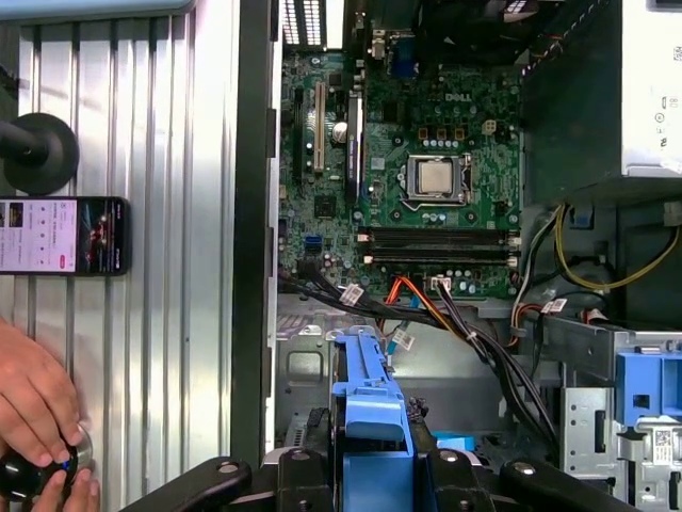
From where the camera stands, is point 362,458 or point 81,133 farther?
point 81,133

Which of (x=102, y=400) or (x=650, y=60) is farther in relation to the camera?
(x=102, y=400)

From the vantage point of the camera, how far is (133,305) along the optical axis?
17.00 inches

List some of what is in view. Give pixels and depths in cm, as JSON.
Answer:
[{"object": "phone", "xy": [63, 235], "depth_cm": 41.8}]

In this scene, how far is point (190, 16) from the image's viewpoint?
0.436 meters

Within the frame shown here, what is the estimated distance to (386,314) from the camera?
0.355m

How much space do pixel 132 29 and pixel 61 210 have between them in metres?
0.202

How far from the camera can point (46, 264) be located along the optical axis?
41.8cm

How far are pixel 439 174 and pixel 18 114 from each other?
0.438 metres

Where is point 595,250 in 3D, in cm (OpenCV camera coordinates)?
(26.4, -1.1, 43.4)

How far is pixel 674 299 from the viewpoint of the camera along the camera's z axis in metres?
0.360

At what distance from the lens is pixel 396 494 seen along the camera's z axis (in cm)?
11.9

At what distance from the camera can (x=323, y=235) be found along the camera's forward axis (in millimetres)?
417

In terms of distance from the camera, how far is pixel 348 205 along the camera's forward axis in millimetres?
419

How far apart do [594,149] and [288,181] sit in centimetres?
26.4

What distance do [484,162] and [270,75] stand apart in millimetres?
246

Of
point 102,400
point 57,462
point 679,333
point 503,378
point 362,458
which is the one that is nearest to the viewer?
point 362,458

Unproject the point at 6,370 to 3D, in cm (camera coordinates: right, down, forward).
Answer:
(-30.3, 10.0, 37.8)
